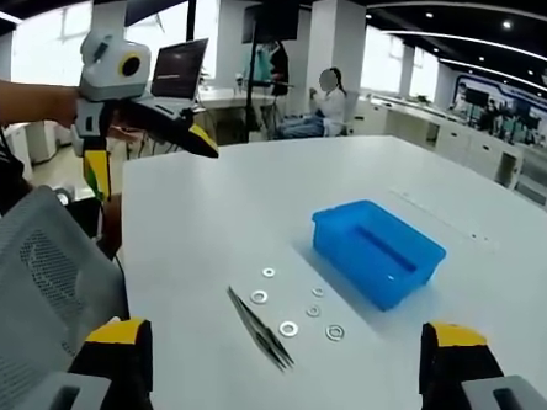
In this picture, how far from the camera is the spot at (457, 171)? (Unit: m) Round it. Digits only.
0.80
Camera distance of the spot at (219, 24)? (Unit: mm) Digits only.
3523
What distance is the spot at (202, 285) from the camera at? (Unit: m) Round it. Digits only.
0.30
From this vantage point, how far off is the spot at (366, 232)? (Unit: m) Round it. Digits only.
0.42
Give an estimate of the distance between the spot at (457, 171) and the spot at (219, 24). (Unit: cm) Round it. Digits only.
429
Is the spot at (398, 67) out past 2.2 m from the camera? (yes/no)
yes
